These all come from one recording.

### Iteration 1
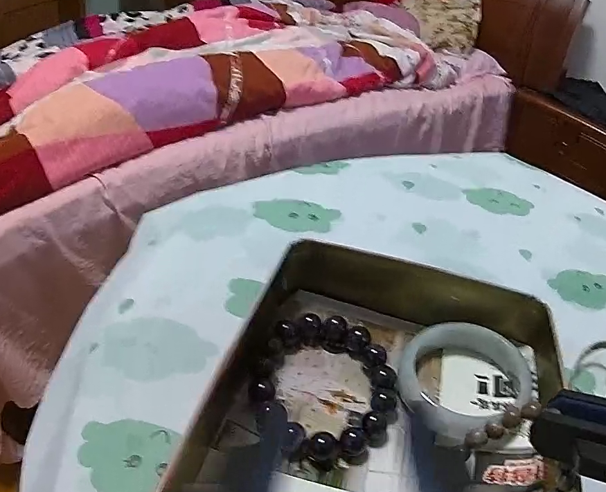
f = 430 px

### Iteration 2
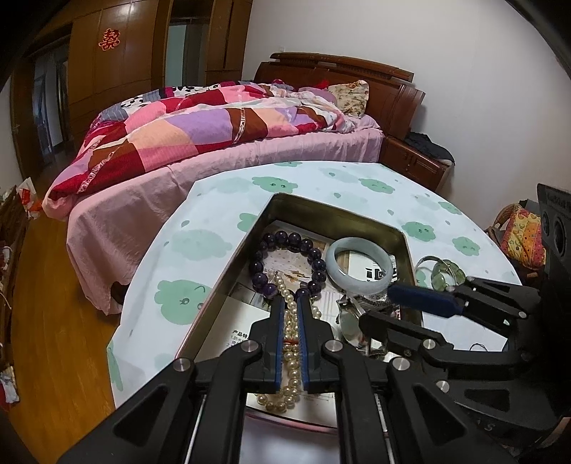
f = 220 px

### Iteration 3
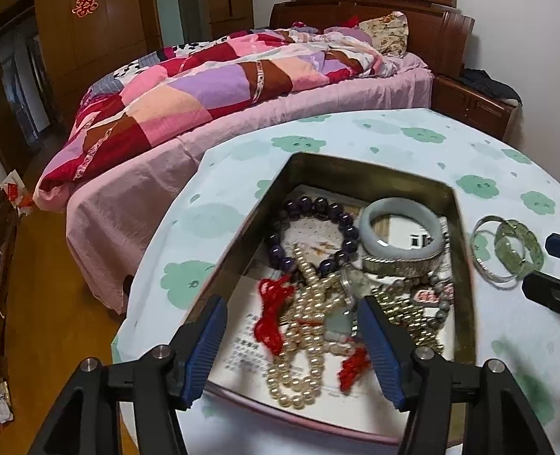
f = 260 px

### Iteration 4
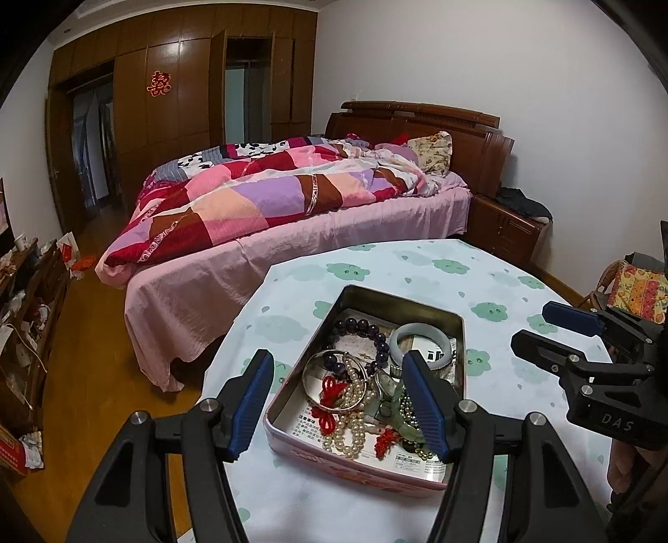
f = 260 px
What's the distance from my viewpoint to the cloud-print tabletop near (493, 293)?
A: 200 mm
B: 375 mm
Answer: B: 375 mm
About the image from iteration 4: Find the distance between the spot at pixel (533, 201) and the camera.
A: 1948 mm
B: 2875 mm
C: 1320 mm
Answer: C: 1320 mm
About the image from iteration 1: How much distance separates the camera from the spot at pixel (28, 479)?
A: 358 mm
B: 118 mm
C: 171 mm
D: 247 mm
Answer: C: 171 mm
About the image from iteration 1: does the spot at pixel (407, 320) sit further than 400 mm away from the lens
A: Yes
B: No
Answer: B: No
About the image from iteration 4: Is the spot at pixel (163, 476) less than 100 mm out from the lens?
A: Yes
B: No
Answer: A: Yes
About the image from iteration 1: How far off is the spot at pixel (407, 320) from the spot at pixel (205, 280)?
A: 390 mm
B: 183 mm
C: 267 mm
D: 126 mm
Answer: D: 126 mm
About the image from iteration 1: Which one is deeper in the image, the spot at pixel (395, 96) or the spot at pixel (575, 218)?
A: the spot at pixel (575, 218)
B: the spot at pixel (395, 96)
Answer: B: the spot at pixel (395, 96)
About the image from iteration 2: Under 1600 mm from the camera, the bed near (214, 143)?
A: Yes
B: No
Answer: A: Yes
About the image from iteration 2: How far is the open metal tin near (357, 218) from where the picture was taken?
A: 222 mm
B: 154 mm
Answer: A: 222 mm
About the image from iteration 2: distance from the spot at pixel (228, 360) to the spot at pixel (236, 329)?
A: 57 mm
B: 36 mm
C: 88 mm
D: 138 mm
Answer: C: 88 mm
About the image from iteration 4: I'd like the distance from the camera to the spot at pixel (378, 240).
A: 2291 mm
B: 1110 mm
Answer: B: 1110 mm
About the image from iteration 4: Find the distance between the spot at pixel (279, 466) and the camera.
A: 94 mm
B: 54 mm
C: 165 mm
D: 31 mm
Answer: C: 165 mm
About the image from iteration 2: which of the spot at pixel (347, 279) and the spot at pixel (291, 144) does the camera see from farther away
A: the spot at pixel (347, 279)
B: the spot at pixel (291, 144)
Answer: B: the spot at pixel (291, 144)
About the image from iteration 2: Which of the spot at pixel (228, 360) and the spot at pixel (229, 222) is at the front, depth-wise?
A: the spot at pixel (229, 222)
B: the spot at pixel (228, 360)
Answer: B: the spot at pixel (228, 360)
